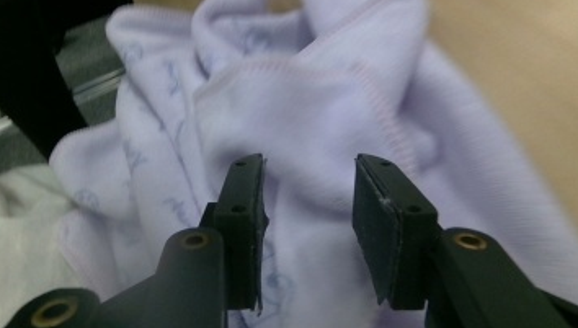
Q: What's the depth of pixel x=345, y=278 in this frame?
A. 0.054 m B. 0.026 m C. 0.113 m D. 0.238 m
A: C. 0.113 m
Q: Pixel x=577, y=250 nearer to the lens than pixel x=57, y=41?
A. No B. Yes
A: B. Yes
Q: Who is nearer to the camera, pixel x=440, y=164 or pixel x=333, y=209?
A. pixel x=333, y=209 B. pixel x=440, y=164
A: A. pixel x=333, y=209
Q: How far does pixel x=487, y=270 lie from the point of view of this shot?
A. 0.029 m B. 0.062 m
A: B. 0.062 m
